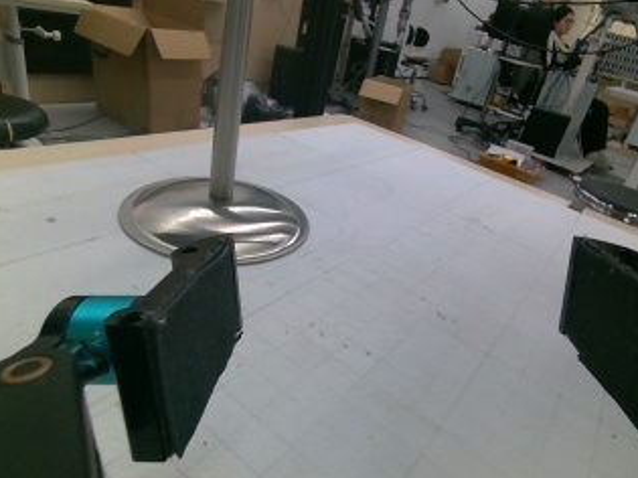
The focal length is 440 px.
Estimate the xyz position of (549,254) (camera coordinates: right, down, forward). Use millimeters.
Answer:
(237, 16, 431)

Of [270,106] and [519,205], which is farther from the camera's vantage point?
[270,106]

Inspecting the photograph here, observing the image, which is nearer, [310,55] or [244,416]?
[244,416]

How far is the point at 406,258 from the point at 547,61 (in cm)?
381.9

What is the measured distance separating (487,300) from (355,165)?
0.899 ft

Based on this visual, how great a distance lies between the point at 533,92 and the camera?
3.574 metres

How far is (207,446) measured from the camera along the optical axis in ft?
0.643

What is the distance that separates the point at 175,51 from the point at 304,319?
7.221ft

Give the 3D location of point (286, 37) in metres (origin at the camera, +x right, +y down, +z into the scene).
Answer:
(-0.229, -1.470, 3.230)

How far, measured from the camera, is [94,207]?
35.5 centimetres

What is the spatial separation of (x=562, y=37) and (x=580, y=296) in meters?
4.245

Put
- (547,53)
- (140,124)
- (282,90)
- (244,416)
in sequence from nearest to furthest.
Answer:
1. (244,416)
2. (140,124)
3. (282,90)
4. (547,53)

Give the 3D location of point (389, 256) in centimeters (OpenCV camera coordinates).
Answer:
(6.0, 1.4, 36.7)

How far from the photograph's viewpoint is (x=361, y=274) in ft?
1.104

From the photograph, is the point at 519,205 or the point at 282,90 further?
the point at 282,90

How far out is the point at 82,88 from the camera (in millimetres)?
2442

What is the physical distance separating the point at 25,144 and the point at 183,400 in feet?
3.889

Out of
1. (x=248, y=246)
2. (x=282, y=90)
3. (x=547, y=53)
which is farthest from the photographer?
(x=547, y=53)

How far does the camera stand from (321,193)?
45.7 centimetres

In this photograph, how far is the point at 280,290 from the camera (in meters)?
0.302

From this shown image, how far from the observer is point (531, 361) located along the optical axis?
0.915ft

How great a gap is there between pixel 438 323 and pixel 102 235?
9.56 inches

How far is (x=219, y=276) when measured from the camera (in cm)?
8.9
